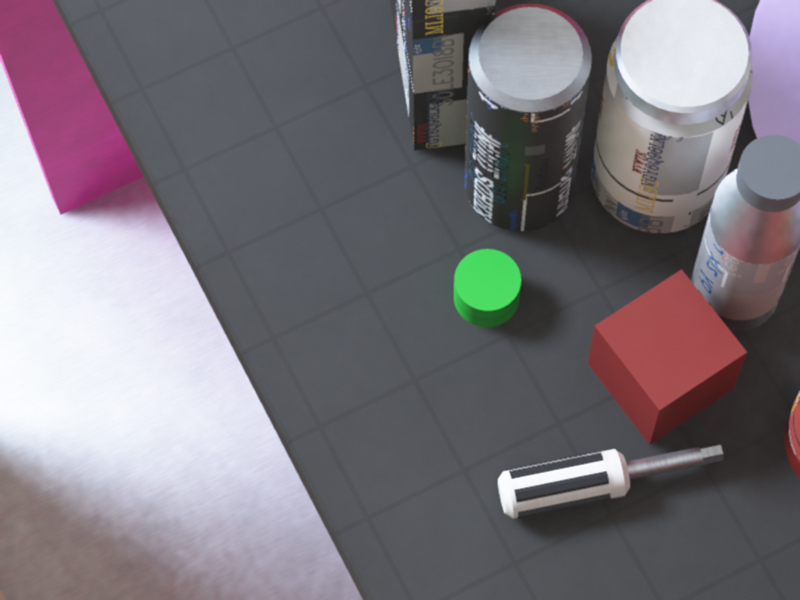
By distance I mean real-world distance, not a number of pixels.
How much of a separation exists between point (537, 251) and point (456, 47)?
0.399ft

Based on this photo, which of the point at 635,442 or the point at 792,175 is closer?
the point at 792,175

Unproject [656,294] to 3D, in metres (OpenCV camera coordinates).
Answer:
(0.116, -0.002, 1.009)

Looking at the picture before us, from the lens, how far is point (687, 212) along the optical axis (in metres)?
1.049

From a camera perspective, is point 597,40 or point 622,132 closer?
point 622,132

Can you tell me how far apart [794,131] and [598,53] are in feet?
0.347

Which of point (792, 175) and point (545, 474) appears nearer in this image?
point (792, 175)

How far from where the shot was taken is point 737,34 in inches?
38.07

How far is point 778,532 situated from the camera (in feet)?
3.336

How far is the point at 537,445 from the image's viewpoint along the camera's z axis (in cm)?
103.4

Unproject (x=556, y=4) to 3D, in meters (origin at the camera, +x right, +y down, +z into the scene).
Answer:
(0.079, -0.149, 1.121)

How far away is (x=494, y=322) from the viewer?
1.052 meters

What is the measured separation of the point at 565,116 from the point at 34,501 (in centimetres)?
100.5

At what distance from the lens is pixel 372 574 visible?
1012 mm

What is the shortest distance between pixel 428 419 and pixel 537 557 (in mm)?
83

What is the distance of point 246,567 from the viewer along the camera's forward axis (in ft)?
6.044

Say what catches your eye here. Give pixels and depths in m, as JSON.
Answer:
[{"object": "cylinder", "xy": [487, 288], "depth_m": 1.041}, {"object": "block", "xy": [665, 356], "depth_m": 0.998}]

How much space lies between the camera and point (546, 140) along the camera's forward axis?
981 mm
